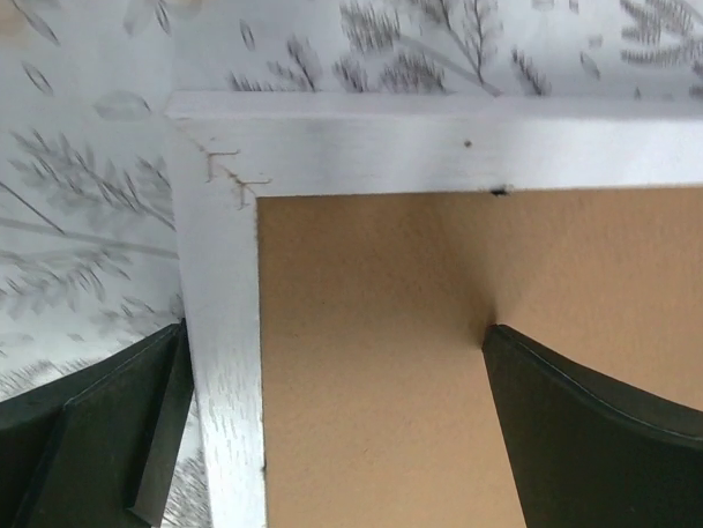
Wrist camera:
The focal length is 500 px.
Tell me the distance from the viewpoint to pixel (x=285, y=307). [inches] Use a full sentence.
The camera is separated from pixel (x=285, y=307) by 5.6 inches.
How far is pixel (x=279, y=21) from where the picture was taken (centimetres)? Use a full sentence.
The camera is separated from pixel (x=279, y=21) by 11.5 centimetres.
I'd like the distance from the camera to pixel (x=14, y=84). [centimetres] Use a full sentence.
Pixel (x=14, y=84) appears at a camera distance of 10.9 centimetres.
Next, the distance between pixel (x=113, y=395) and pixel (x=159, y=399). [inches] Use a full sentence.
Going straight from pixel (x=113, y=395) to pixel (x=159, y=399) covers 0.9 inches.
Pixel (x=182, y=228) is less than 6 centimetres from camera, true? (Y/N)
N
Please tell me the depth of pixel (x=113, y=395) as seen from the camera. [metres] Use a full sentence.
From the lens, pixel (x=113, y=395) is about 0.093 metres away.
